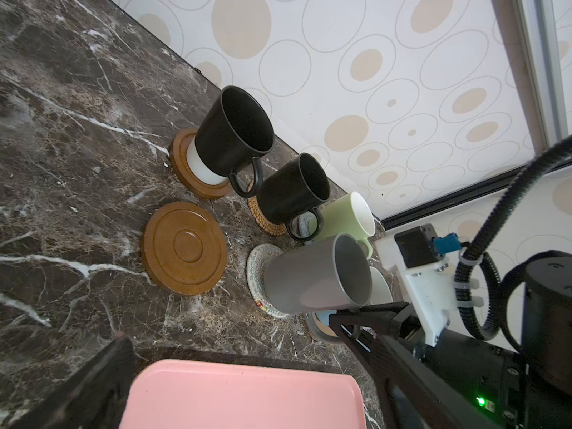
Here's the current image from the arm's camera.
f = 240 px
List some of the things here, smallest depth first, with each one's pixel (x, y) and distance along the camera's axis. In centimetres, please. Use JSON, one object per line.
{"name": "pink tray", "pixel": [173, 394], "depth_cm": 23.1}
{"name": "brown wooden coaster", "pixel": [183, 248], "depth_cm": 29.0}
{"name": "white mug", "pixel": [197, 167], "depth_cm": 32.7}
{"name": "black mug", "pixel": [236, 132], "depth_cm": 34.1}
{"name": "brown wooden coaster", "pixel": [180, 144], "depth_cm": 34.3}
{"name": "black mug", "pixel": [302, 185], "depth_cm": 35.5}
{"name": "speckled round coaster", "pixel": [259, 257], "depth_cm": 37.1}
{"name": "light green mug", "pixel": [350, 214], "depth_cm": 41.6}
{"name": "woven coaster", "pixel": [272, 228], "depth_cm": 41.8}
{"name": "speckled round coaster", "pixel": [304, 219], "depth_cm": 49.5}

